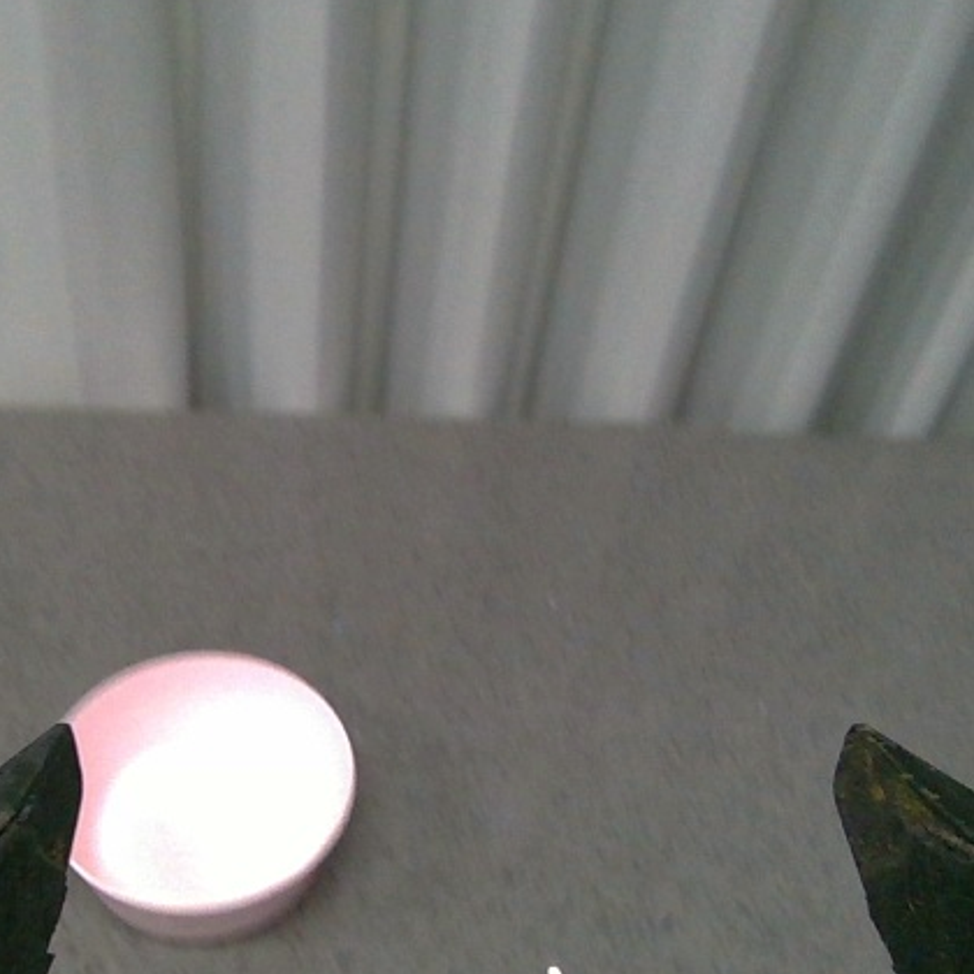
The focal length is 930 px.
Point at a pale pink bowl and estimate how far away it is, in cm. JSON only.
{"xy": [214, 759], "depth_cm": 42.8}
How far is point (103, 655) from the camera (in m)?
0.48
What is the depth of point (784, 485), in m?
0.66
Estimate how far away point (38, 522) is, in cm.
56.0
